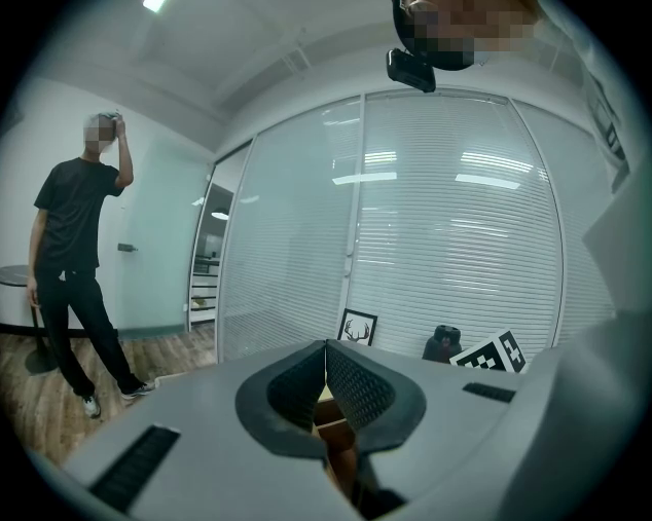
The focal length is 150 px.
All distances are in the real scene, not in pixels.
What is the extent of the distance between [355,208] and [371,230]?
14.4 centimetres

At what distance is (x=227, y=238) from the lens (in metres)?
1.220

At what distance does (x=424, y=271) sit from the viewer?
593 millimetres

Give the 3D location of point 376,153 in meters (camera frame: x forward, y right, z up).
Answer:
(0.723, 0.274, 0.580)

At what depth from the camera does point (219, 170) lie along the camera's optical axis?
5.856 feet

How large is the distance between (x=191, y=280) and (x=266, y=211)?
1.675 metres

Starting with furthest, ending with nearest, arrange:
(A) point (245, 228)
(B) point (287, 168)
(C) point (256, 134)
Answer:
(C) point (256, 134)
(A) point (245, 228)
(B) point (287, 168)

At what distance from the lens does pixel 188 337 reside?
1535 mm

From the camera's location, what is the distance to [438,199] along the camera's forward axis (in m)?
0.582

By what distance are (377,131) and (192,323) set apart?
3.022 m

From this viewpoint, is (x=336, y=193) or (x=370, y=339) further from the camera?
(x=336, y=193)

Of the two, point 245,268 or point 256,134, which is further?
point 256,134

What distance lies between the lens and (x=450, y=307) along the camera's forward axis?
52.6 cm

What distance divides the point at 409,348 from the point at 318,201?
34.32 inches

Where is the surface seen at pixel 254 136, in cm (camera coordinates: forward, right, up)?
(125.3, -72.6, 126.8)

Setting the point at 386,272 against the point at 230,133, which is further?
the point at 230,133

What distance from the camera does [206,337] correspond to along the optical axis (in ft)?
5.552

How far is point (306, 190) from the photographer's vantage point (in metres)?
0.890

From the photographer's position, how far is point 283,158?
1.021 meters

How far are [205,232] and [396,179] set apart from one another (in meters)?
2.363

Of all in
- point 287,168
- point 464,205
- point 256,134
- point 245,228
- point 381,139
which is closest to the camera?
point 464,205

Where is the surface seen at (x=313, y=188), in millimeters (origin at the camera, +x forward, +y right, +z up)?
(871, -76, 428)

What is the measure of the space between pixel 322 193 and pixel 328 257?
36.9cm
